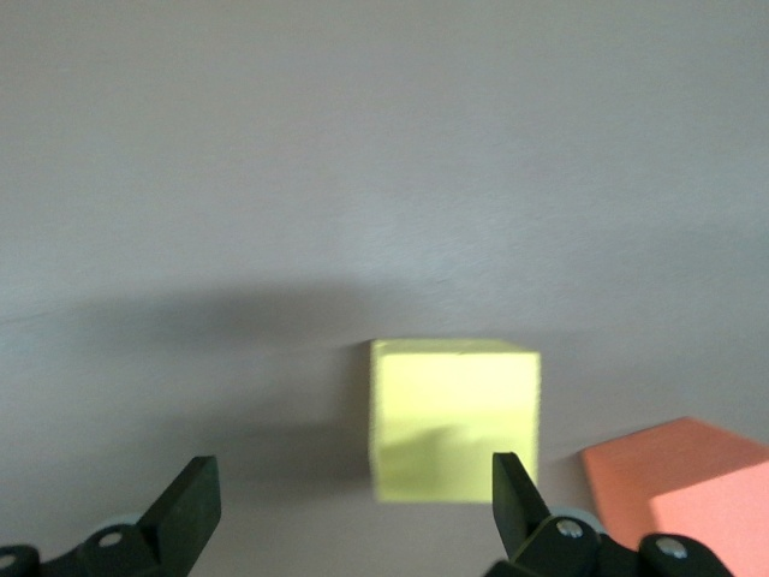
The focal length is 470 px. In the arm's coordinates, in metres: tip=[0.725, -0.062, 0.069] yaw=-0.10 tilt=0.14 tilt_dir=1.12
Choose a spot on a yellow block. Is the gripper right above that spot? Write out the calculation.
Yellow block: at (454, 403)
Where the gripper would land: (358, 410)
Offset right in the image: about 0.039 m
Offset up in the image: about 0.016 m
Image right, in the arm's axes = (cos(yaw), sin(yaw)) = (cos(-0.10), sin(-0.10)) = (0.995, -0.100)
Image up, in the arm's axes = (-sin(yaw), cos(yaw)) = (0.100, 0.995)
Move = offset right * image right + offset up * image up = 0.039 * (0.995, -0.100) + 0.016 * (0.100, 0.995) = (0.040, 0.012) m
New position = tip + move = (0.725, -0.062) + (0.040, 0.012) = (0.765, -0.050) m
Distance to move = sqrt(0.040^2 + 0.012^2) = 0.042 m
Lined up (within 0.02 m)? 0.042 >= 0.02, so no
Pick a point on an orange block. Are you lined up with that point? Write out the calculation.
Orange block: at (690, 477)
Where the gripper would land: (358, 410)
Offset right in the image: about 0.139 m
Offset up in the image: about -0.019 m
Image right, in the arm's axes = (cos(yaw), sin(yaw)) = (cos(-0.10), sin(-0.10)) = (0.995, -0.100)
Image up, in the arm's axes = (-sin(yaw), cos(yaw)) = (0.100, 0.995)
Move = offset right * image right + offset up * image up = 0.139 * (0.995, -0.100) + (-0.019) * (0.100, 0.995) = (0.136, -0.033) m
New position = tip + move = (0.725, -0.062) + (0.136, -0.033) = (0.861, -0.095) m
Distance to move = sqrt(0.136^2 + (-0.033)^2) = 0.140 m
Lined up (within 0.02 m)? 0.140 >= 0.02, so no
